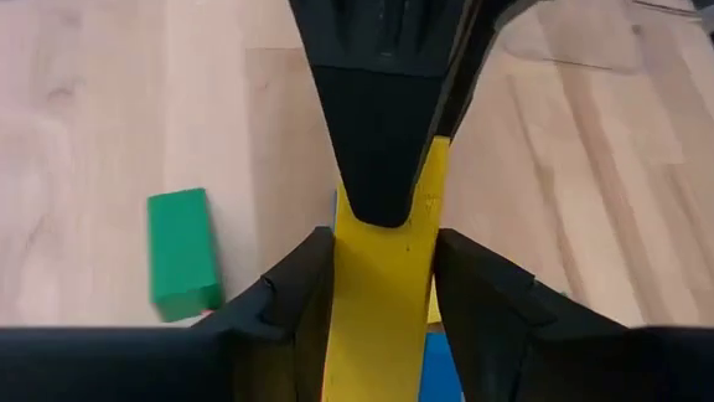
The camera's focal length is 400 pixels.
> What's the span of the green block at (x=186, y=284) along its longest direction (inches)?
2.5 inches.
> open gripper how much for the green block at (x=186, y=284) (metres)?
0.029 metres.
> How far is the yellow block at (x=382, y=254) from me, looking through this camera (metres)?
0.094 metres.
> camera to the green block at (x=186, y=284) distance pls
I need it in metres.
0.179 metres.
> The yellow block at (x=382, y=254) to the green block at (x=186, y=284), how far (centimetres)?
12.0 centimetres.
